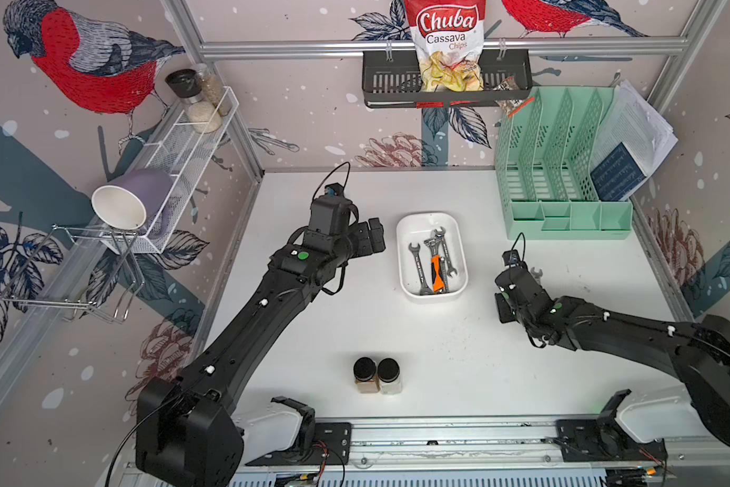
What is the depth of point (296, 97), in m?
1.10
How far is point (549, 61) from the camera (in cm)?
102.5
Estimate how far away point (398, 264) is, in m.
0.94
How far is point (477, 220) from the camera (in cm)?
112.0
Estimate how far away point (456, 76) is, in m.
0.89
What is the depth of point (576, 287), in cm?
95.8
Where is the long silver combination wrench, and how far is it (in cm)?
(425, 289), 96.0 cm
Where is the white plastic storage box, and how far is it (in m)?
(414, 227), 1.062 m
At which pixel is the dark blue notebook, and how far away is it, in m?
(618, 172), 1.041 m
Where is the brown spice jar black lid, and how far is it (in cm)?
(365, 368), 75.0 cm
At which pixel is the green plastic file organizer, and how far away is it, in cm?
(547, 192), 116.9 cm
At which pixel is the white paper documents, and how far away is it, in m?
(631, 118), 1.003 m
